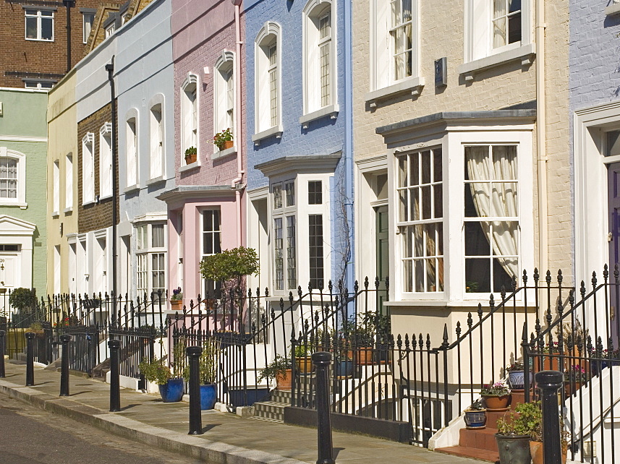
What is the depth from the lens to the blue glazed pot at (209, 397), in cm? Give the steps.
Edge pixels: (207, 384), (208, 410)
True span across the line of sight ≈ 36.3 cm
Apparent span = √((208 - 207)² + (410 - 384)²) = 26 px
Focal length ≈ 1030 px
Distance = focal length · true span / apparent span = 1030 · 36.3 / 26 = 1438.0 cm
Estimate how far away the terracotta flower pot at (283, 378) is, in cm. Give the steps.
Edge pixels: (286, 368), (286, 389)
True span across the line of sight ≈ 28.6 cm
Apparent span = 389 - 368 = 21 px
Distance = focal length · true span / apparent span = 1030 · 28.6 / 21 = 1402.8 cm
